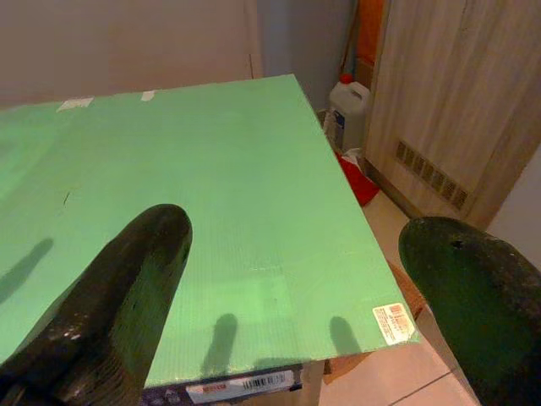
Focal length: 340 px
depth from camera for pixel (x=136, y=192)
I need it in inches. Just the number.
14.4
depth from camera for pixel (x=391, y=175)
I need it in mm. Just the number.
968
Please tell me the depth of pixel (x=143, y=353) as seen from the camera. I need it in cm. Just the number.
7.2
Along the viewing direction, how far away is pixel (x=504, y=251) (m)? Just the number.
0.072
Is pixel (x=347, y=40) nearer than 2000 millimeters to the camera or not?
Yep
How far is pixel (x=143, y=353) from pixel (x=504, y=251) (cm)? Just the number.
7.9
